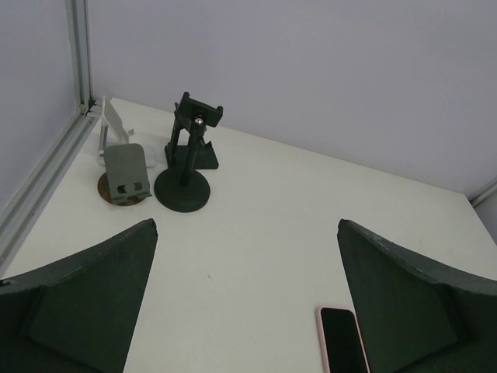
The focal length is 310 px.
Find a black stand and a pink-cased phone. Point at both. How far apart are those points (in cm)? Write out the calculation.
Black stand: at (182, 188), depth ≈ 61.3 cm
Pink-cased phone: at (318, 311), depth ≈ 54.0 cm
Gap across the image ≈ 33.9 cm
Depth gap = 61.3 - 54.0 = 7.3 cm
Straight-line distance = √(gap across the image² + depth gap²) = √(33.9² + 7.3²) = 34.7 cm
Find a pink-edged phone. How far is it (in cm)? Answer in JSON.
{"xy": [342, 349], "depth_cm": 50.3}
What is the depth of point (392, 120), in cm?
79.2
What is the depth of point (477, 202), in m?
0.978
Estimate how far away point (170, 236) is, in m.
0.550
